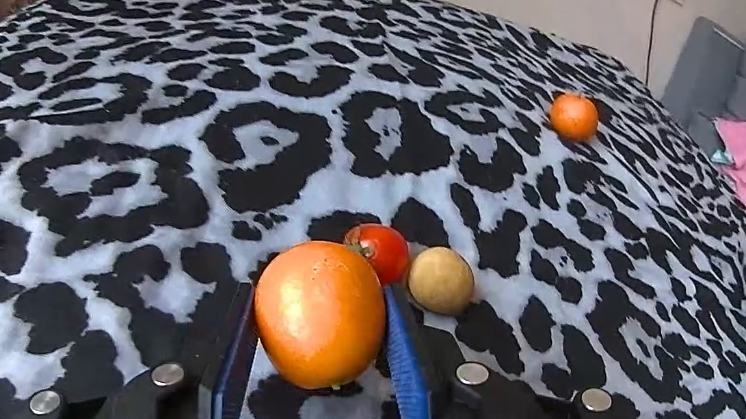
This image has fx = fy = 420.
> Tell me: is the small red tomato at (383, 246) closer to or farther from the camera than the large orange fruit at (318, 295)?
farther
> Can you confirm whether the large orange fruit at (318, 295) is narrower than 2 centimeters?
nope
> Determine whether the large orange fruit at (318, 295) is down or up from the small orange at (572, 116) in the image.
down
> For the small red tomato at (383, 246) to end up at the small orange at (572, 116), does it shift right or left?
right
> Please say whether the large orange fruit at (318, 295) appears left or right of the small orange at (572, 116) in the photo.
left
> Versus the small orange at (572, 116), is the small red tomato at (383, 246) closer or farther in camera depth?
closer
